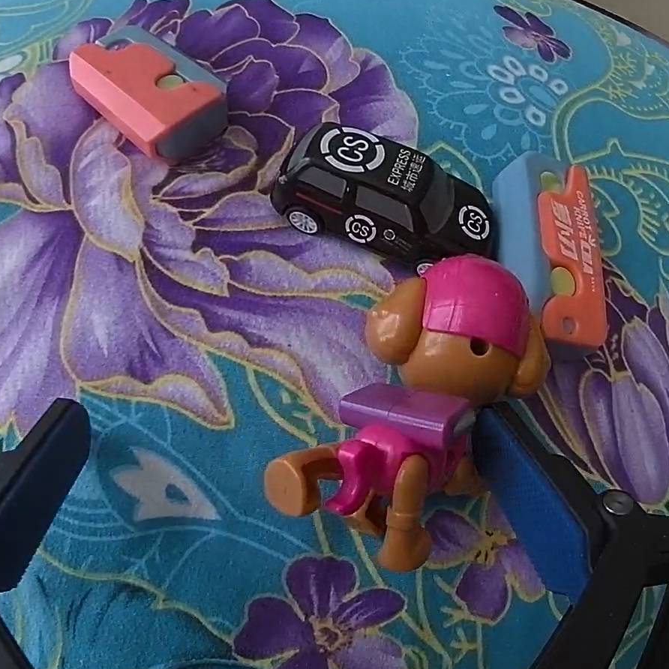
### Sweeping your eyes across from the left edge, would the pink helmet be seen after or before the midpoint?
After.

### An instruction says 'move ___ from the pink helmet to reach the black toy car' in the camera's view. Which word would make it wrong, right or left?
Right.

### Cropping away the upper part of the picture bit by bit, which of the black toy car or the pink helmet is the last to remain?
The pink helmet.

